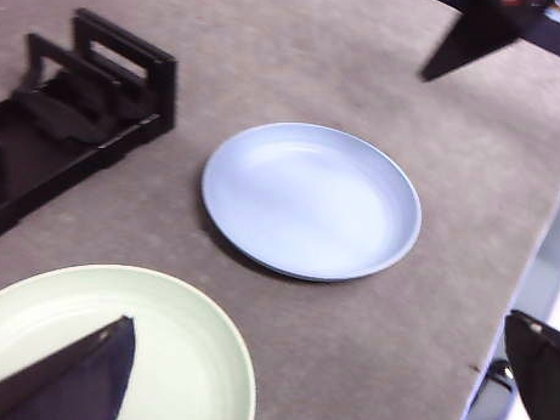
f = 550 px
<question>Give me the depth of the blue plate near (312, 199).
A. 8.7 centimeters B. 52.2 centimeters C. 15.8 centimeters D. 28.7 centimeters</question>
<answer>B.</answer>
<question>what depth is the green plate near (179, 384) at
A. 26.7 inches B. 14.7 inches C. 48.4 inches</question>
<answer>B.</answer>
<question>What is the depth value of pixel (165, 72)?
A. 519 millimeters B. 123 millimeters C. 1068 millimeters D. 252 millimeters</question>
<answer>A.</answer>
